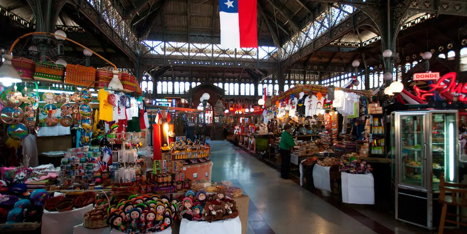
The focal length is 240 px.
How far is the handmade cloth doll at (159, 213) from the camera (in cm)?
264.6
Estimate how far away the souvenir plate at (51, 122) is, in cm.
488.7
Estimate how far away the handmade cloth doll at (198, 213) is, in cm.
269.7
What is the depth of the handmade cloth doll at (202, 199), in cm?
293.6
